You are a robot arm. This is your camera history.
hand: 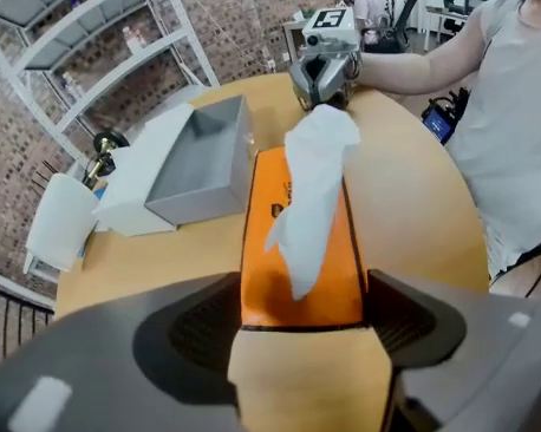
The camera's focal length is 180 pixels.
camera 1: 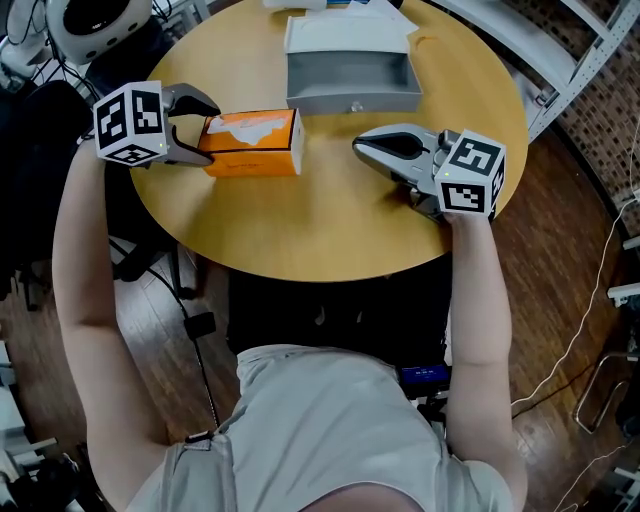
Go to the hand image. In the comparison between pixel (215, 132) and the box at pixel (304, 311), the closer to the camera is the box at pixel (304, 311).
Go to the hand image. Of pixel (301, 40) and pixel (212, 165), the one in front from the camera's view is pixel (212, 165).
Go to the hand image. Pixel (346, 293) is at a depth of 0.10 metres.
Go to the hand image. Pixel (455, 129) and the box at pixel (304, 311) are 0.52 metres apart.
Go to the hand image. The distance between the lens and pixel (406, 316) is 0.07 metres.
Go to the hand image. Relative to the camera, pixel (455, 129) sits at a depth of 0.26 metres.
